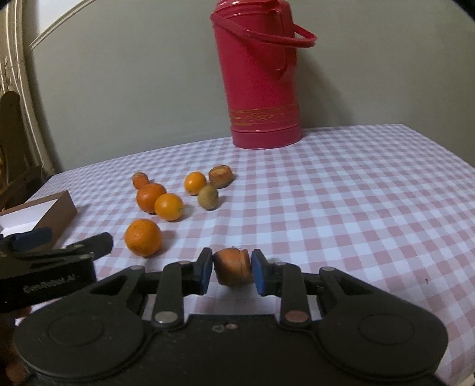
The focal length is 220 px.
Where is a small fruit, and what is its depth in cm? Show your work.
Position in the image: (147, 194)
Opposite edges: (141, 209), (157, 183)
Apparent size = √((157 − 141)² + (209 − 183)²) = 31 px
True size ≈ 3.9 cm
Depth = focal length × true size / apparent size = 220 × 3.9 / 31 = 27.7 cm
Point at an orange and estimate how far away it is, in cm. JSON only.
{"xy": [142, 237], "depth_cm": 19.5}
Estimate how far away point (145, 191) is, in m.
0.265
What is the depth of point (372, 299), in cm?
5.8
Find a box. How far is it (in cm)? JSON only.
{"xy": [55, 210], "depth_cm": 26.4}
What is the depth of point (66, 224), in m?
0.288
